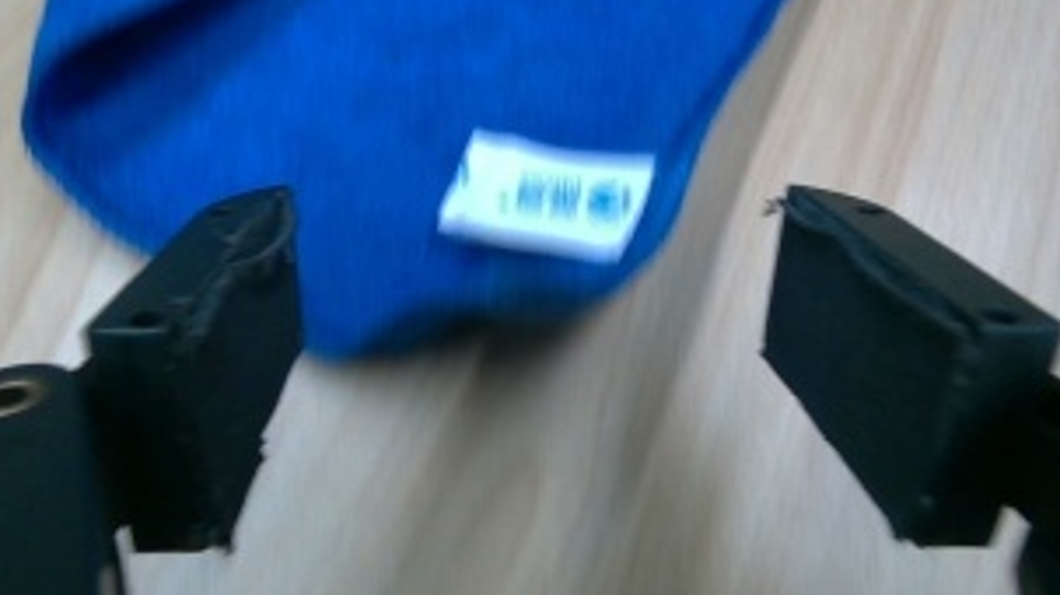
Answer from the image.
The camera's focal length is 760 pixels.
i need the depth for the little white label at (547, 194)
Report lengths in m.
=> 0.146 m
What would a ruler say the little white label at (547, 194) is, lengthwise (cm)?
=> 3.6 cm
